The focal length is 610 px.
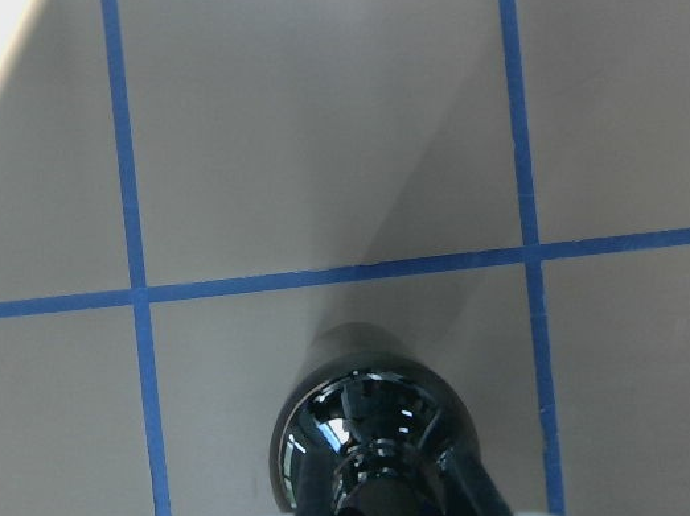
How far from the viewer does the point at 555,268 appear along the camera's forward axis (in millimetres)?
369

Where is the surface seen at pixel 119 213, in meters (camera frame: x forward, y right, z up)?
(0.380, -0.140, 0.028)

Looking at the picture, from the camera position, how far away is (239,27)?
1.236 feet

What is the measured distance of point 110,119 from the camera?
38.0 centimetres

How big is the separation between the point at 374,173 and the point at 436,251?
2.39 inches

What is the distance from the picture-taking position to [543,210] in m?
0.369

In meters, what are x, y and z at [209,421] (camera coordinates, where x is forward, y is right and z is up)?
(0.378, -0.084, -0.102)

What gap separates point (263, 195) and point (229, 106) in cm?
5.9

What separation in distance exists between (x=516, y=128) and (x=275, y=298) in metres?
0.179

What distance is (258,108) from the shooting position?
376 mm

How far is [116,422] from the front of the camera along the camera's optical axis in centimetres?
38.0

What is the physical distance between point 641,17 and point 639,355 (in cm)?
20.3

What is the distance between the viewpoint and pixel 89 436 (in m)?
0.381

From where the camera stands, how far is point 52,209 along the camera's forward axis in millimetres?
382

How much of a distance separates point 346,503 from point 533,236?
253 mm

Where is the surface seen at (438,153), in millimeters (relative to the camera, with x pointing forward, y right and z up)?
(372, 57, 63)

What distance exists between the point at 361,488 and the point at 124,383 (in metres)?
0.260

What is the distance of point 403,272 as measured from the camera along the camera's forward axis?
37.3cm
